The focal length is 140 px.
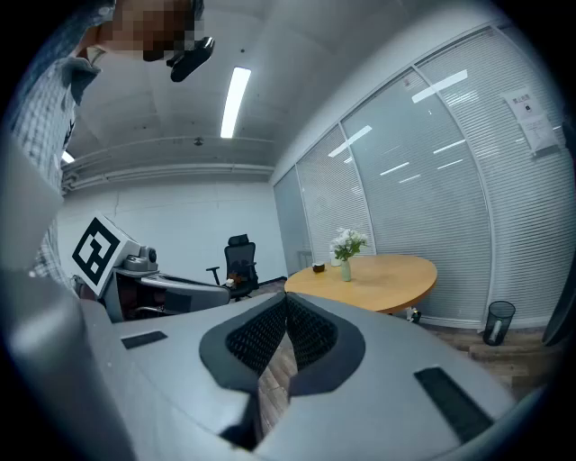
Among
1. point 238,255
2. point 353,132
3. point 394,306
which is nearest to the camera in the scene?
point 394,306

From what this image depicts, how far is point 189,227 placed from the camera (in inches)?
101.75

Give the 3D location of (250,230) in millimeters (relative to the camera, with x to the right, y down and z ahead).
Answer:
(-864, 78, 3065)

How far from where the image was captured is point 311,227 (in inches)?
86.70

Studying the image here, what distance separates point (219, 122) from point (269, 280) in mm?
3694

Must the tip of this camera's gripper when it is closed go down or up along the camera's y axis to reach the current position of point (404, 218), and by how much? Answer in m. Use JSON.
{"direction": "up", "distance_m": 0.136}

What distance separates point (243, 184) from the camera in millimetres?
3173

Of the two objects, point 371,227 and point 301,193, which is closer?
point 371,227

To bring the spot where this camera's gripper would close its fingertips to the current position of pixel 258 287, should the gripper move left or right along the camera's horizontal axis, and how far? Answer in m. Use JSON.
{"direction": "left", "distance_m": 0.385}

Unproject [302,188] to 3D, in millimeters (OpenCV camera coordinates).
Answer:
(254, -673, 2283)

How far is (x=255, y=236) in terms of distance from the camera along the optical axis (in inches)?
121.28

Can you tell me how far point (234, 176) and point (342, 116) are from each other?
2.679 meters

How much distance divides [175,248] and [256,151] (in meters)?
2.981

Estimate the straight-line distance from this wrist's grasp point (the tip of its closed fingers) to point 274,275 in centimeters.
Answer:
319.7

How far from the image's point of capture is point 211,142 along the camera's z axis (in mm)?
2564

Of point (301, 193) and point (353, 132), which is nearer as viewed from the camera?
point (353, 132)

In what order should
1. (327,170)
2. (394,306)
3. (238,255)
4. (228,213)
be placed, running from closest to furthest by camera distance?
(394,306) < (327,170) < (238,255) < (228,213)

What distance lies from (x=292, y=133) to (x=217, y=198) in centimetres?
214.4

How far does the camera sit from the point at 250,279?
73.15 inches

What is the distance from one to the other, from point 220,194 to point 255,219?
3.358 ft

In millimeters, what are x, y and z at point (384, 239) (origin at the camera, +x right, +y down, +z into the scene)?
(971, 125, 1196)

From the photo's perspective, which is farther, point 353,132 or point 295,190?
point 295,190

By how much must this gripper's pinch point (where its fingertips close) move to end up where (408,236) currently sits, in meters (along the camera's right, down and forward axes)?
(1.087, 0.026, 0.881)

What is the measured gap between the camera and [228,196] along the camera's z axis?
9.820 ft

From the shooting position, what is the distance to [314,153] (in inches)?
75.48

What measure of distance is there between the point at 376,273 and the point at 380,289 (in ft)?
0.777

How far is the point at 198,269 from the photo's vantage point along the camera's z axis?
99.76 inches
